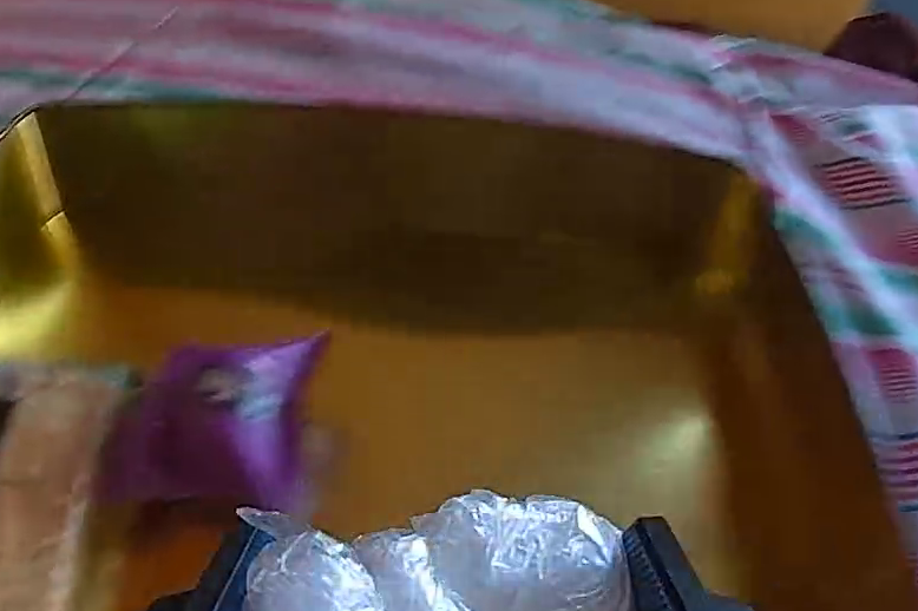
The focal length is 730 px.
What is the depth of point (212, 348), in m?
0.19
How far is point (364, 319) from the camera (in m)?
0.24
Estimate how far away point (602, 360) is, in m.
0.24
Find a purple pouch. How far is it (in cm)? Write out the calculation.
Position in the image: (217, 428)
Opposite edges: (209, 503), (219, 345)
Size in pixels = sqrt((219 - 209)**2 + (503 - 345)**2) = 158 px
Physical size ~ 4.1 cm
Distance from the camera = focal length * physical size / size in pixels = 730 * 4.1 / 158 = 18.9 cm
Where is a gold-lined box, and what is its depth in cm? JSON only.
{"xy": [725, 234], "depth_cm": 25.3}
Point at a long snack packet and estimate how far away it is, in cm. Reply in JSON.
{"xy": [17, 517], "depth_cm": 15.9}
